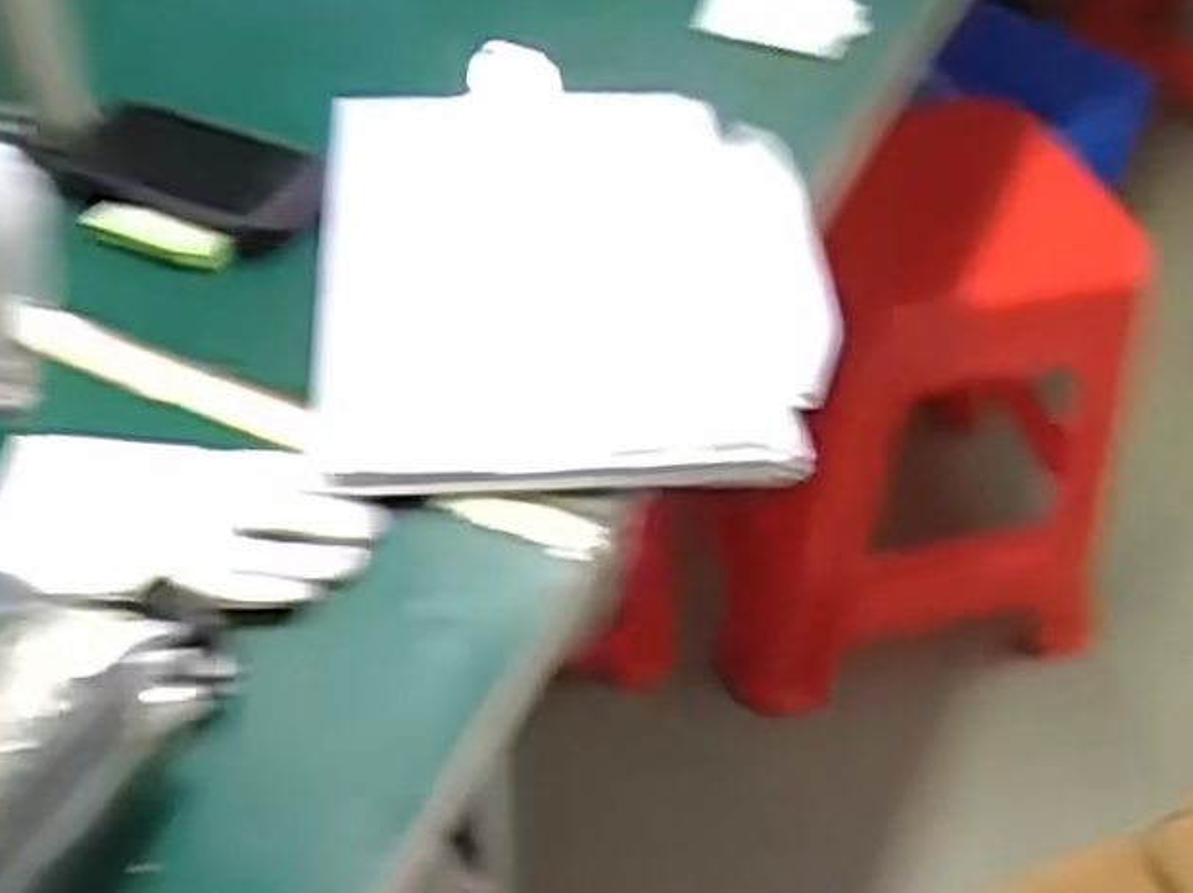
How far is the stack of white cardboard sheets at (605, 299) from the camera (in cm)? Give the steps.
Edge pixels: (316, 281), (833, 285)
Physical span ≈ 27.8 cm
Span in the image = √((833 − 316)² + (285 − 281)²) = 517 px
Focal length ≈ 1390 px
Depth = focal length × physical span ÷ span in the image = 1390 × 27.8 ÷ 517 = 74.7 cm
